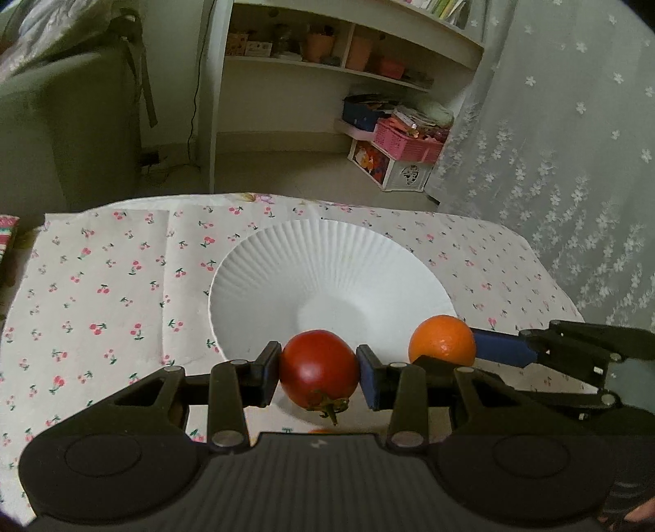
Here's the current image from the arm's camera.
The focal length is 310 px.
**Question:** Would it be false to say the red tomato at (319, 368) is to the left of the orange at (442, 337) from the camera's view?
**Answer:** No

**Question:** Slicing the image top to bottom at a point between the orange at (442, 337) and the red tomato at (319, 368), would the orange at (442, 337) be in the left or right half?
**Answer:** Right

